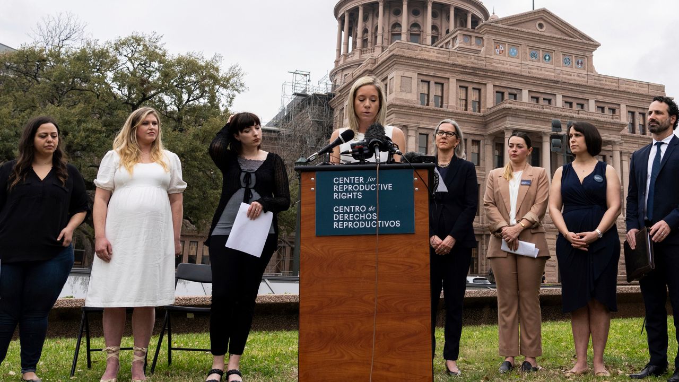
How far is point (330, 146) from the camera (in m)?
4.301
